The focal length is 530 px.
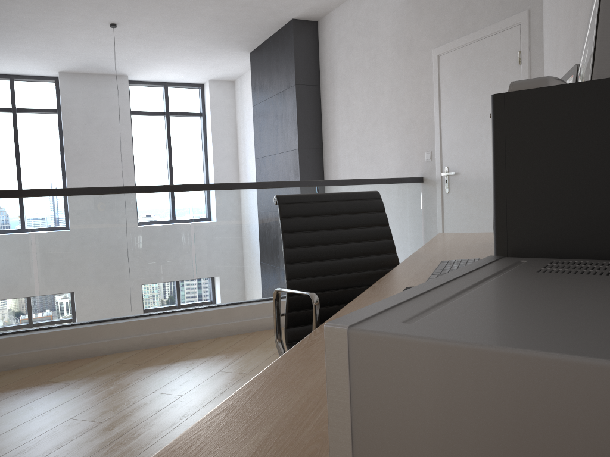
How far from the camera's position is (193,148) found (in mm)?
9317

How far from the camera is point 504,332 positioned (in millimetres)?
234

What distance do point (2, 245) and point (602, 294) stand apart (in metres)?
3.60

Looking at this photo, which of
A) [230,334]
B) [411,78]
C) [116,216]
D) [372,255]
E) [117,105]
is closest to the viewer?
[372,255]

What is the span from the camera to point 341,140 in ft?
19.1

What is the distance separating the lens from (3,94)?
8.06 metres

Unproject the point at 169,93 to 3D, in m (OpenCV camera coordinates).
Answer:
(-2.33, -2.33, 9.10)

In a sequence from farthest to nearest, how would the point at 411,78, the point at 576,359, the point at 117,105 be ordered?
the point at 117,105, the point at 411,78, the point at 576,359

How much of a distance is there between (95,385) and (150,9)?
13.6 feet

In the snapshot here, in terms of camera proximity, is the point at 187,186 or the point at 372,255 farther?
the point at 187,186

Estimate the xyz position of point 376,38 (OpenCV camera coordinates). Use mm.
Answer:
(689, -1827, 5071)

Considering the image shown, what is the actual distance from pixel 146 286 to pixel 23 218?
879 millimetres

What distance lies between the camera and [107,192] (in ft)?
11.5

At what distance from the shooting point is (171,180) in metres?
9.05

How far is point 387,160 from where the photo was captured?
5.04m

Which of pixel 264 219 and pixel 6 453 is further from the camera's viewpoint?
pixel 264 219

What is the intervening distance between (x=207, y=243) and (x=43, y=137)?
5858mm

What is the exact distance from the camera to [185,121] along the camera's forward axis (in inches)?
363

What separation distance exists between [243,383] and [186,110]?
7.25m

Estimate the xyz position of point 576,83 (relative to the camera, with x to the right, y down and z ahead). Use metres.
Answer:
(0.24, -0.13, 0.46)

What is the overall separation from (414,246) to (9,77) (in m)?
6.84

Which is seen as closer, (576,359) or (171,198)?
(576,359)

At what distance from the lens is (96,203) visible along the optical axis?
11.4 ft
